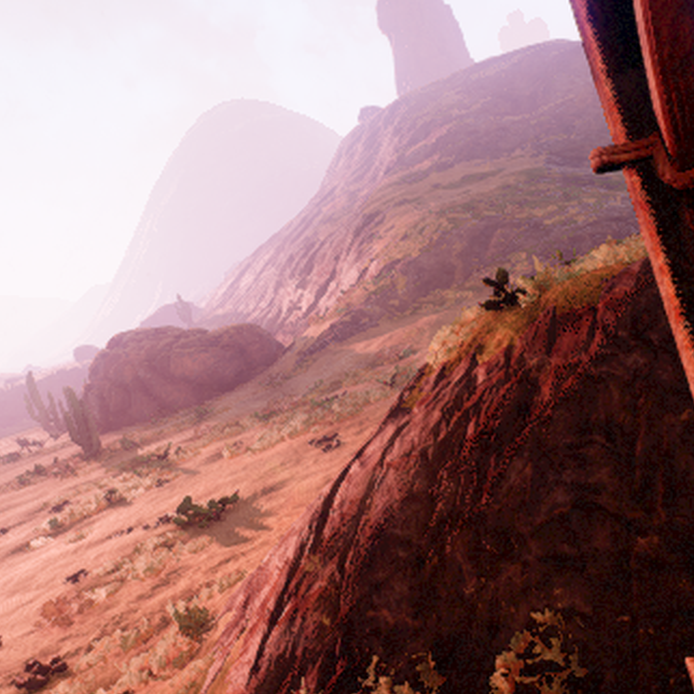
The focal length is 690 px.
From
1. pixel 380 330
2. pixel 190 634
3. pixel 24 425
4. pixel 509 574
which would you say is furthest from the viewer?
pixel 24 425

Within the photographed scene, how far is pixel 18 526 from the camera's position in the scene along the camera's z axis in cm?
1979

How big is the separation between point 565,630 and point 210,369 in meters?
33.9

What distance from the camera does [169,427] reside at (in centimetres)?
3048

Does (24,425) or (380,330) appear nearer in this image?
(380,330)

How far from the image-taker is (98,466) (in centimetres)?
2592

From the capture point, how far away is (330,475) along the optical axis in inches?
554

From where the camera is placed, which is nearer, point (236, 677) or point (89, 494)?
point (236, 677)

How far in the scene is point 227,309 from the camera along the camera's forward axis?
78118mm

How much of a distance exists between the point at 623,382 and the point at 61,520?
16902 mm

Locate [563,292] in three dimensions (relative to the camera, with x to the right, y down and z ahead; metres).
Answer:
(1.96, -0.50, 6.11)

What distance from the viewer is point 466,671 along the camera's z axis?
5003 millimetres

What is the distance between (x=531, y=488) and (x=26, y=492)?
79.2 feet

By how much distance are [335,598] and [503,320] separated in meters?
3.02

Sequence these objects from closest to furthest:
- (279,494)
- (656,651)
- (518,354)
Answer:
(656,651) < (518,354) < (279,494)

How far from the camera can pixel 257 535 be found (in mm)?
11887

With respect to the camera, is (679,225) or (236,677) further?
(236,677)

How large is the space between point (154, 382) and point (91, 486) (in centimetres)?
1595

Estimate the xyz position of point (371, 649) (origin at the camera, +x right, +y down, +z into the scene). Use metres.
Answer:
(0.20, 2.34, 5.52)

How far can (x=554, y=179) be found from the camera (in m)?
47.7

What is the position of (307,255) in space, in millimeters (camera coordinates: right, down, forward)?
(-3642, -8659, 64131)

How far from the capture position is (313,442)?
58.3ft

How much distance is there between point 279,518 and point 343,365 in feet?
61.3
